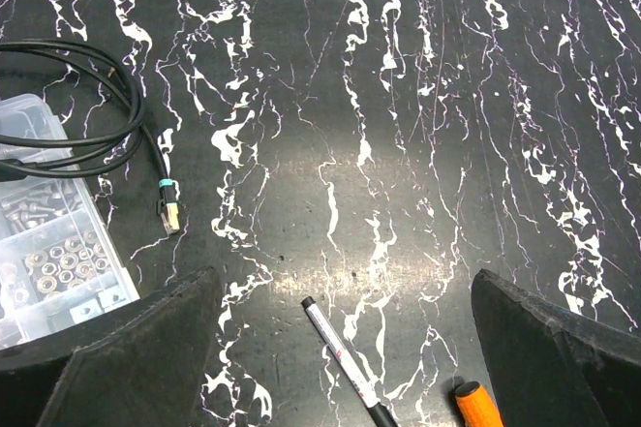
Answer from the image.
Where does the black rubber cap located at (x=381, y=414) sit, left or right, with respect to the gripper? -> right
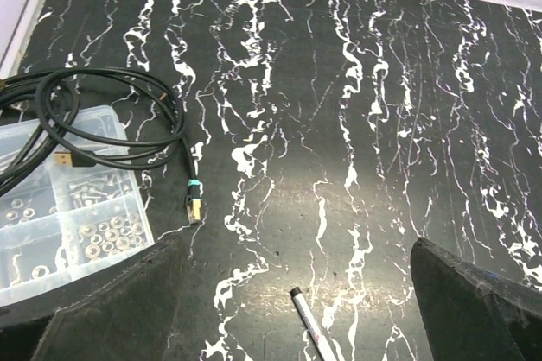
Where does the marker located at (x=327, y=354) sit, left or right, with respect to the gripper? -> right
